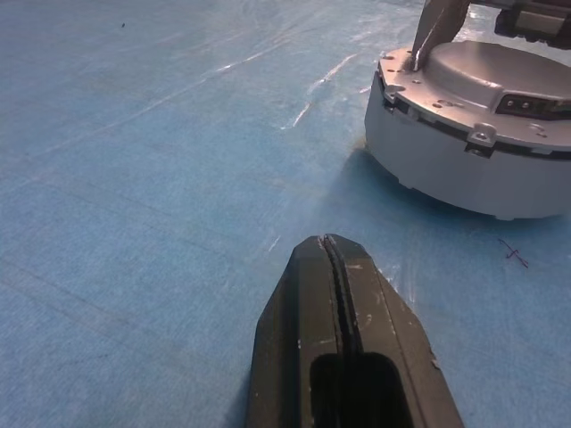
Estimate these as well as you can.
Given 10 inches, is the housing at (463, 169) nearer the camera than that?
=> Yes
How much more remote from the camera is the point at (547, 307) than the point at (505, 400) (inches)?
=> 0.9 inches
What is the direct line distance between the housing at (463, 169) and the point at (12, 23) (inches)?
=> 13.8 inches
